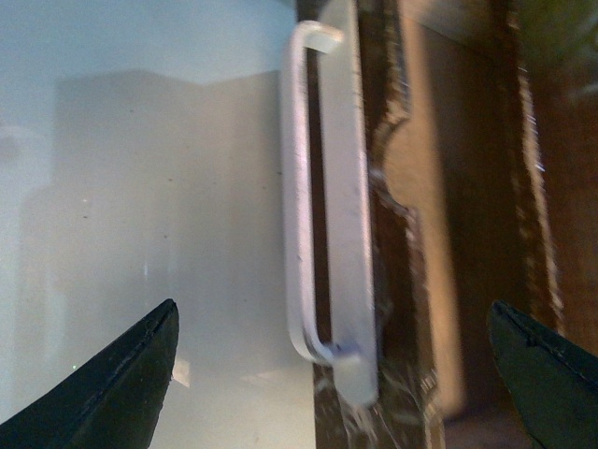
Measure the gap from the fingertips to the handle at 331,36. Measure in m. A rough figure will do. ~0.16 metres
